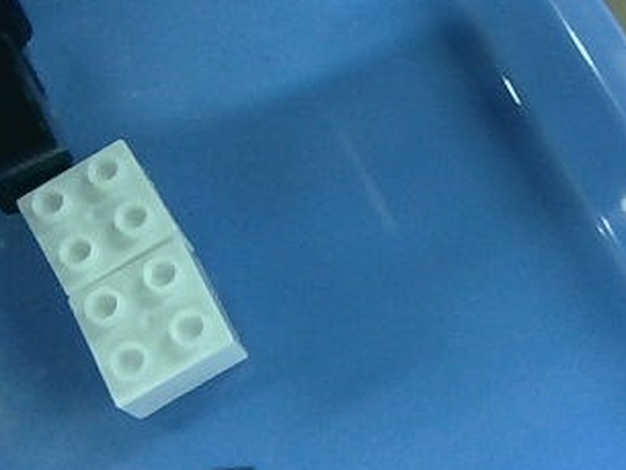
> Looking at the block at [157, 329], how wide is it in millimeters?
32 mm.
